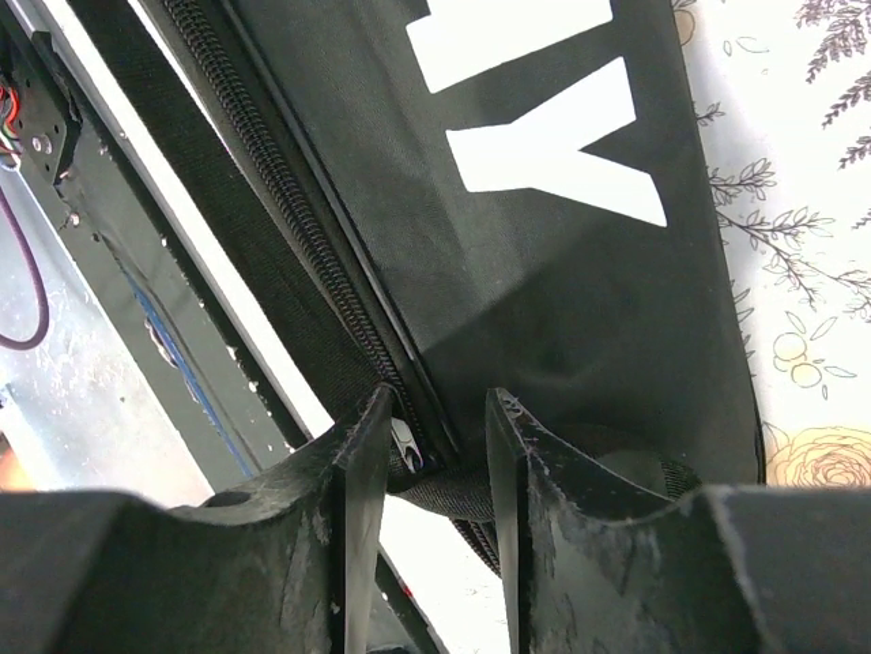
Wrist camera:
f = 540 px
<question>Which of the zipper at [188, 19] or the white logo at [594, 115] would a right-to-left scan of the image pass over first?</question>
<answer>The white logo</answer>
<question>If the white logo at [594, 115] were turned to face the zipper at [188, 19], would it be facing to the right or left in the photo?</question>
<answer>Left</answer>
